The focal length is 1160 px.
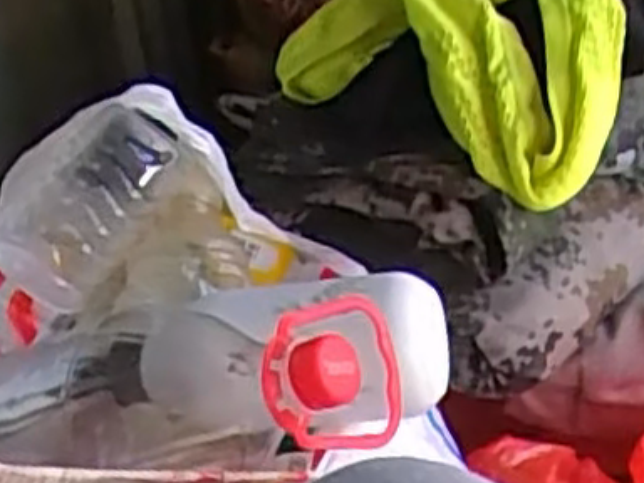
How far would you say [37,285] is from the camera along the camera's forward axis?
680 millimetres

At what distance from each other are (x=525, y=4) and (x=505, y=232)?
195mm

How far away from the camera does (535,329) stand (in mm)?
718

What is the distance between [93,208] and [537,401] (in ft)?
1.090

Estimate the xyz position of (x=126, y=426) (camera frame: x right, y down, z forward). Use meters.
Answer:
(-0.105, 0.100, 0.638)

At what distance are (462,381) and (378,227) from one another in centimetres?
11.8

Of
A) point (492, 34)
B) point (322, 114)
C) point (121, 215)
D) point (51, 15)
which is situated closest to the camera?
point (121, 215)

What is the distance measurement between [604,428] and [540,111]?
236 mm

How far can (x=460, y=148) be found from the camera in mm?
771

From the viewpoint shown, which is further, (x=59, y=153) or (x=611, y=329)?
(x=611, y=329)

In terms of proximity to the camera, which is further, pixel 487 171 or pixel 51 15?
pixel 51 15

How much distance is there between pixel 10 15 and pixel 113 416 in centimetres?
67.4

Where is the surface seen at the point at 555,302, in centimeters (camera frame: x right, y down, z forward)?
(14.9, 3.9, 72.9)

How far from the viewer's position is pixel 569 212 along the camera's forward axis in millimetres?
763

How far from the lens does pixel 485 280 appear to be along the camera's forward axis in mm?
739

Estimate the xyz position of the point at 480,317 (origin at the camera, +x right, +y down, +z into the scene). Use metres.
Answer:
(0.099, 0.048, 0.722)

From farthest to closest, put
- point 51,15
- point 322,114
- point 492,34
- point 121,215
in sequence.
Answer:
point 51,15 > point 322,114 > point 492,34 > point 121,215

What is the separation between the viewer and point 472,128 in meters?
0.759

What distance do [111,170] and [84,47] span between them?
0.587 m

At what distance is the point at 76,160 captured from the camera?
68.8 centimetres

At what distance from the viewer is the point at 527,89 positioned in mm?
750

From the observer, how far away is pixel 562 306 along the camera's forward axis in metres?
0.732
